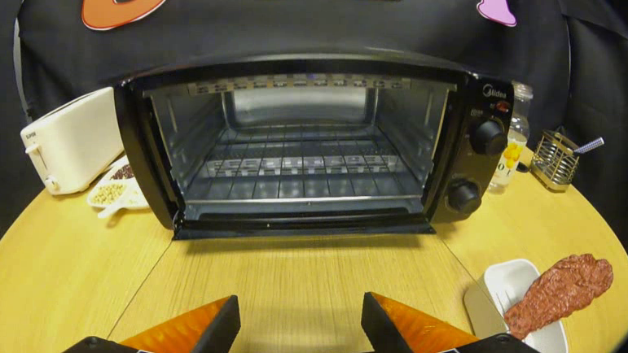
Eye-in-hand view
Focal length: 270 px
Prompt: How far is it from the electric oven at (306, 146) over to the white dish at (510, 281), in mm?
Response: 308 mm

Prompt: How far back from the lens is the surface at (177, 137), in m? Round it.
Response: 0.22 m

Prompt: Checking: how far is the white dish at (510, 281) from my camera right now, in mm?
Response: 177 mm

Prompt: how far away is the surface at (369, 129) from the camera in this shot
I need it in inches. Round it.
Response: 16 in

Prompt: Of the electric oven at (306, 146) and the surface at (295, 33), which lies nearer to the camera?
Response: the electric oven at (306, 146)

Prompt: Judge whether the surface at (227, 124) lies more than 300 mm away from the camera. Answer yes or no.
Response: yes

